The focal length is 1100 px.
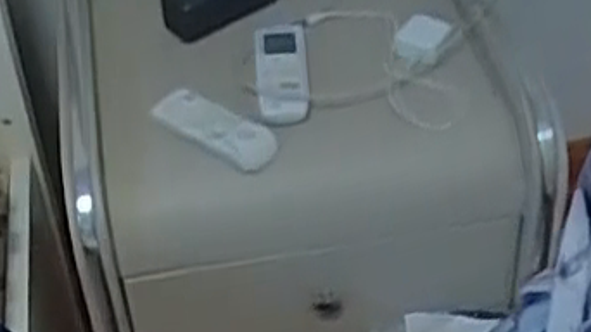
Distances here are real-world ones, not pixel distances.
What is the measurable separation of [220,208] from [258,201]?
0.039m

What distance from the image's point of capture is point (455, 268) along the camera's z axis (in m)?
1.203

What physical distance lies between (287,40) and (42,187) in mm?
356

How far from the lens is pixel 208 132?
1.101 m

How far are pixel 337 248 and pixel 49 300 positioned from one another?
0.325 m

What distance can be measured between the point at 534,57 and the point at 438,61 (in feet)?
0.757

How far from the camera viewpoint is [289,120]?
1142 millimetres

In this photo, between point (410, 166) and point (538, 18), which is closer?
point (410, 166)

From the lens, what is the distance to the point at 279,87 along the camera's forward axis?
118.9 centimetres

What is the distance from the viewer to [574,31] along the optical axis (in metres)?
1.477

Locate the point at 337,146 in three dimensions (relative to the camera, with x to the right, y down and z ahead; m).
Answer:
(0.043, -0.020, 1.120)

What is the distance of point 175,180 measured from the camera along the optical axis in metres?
1.097

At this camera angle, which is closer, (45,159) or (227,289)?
(227,289)

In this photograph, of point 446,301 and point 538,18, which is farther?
point 538,18

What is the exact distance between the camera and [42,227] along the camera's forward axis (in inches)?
50.02

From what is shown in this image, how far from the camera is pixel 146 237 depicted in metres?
1.102

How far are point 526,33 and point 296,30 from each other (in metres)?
0.299

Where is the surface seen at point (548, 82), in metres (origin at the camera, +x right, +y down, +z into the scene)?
(0.326, -0.108, 1.434)

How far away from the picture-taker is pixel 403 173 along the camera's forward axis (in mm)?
1146

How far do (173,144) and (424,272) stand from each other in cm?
30.6

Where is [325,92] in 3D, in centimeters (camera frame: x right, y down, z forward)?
(3.1, -7.7, 115.5)
